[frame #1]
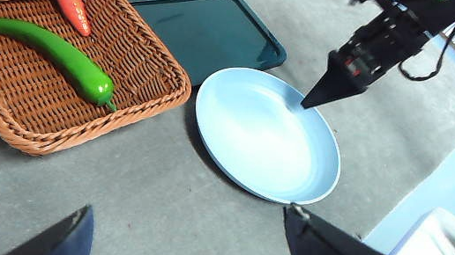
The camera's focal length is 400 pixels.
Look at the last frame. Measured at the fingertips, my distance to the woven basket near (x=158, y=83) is 32cm.
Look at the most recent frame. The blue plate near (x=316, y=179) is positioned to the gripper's right.
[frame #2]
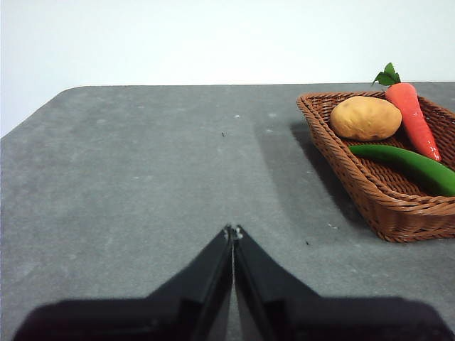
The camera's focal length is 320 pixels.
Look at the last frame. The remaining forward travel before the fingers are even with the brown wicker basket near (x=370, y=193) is 14cm.
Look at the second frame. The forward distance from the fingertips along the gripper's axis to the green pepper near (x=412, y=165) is 23cm.
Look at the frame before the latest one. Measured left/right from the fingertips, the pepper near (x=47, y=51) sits 14cm left.
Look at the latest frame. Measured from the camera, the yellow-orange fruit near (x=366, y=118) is 43cm away.
